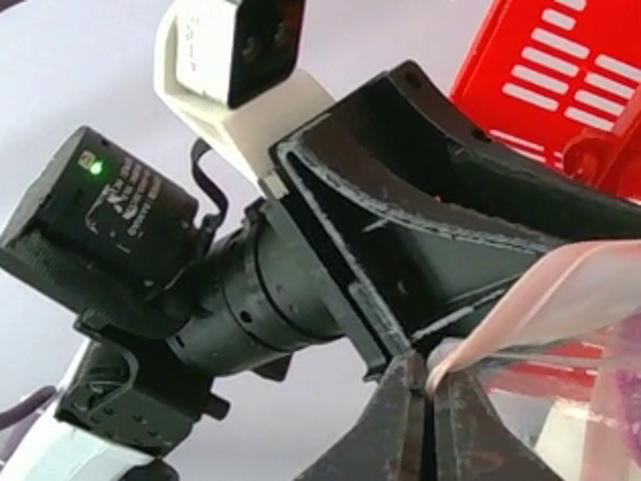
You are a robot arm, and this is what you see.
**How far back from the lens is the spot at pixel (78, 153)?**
~13.1 inches

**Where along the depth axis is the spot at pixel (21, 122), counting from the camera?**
~35.9 inches

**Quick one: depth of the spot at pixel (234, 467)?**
~42.2 inches

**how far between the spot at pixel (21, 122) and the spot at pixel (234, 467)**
~18.2 inches

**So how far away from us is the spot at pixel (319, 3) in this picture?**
~34.1 inches

